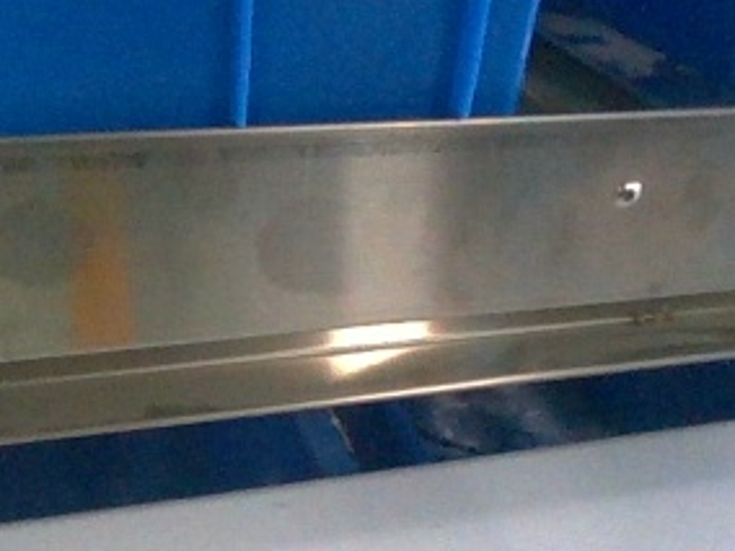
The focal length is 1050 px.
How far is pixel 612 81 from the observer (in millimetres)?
368

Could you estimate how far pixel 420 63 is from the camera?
304 mm

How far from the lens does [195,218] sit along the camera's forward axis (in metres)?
0.294

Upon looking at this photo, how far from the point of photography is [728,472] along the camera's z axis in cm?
47.8

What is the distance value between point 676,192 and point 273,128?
0.466ft

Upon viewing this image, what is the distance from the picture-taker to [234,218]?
0.298 meters

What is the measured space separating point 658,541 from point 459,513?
0.084 meters

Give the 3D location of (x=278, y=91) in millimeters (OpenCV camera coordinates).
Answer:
(-26, -50, 292)

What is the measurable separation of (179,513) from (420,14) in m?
0.220

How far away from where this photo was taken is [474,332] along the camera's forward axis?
0.359 m

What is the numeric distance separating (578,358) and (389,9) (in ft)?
0.501

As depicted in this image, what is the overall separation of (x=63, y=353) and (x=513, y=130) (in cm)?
14.9

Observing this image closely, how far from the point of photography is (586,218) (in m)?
0.345

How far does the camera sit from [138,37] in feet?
0.889

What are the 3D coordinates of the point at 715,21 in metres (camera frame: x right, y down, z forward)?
(0.125, -0.091, 0.397)

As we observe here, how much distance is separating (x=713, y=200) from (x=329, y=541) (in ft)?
0.622

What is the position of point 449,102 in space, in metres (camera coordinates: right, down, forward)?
(0.023, -0.050, 0.314)

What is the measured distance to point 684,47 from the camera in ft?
1.364
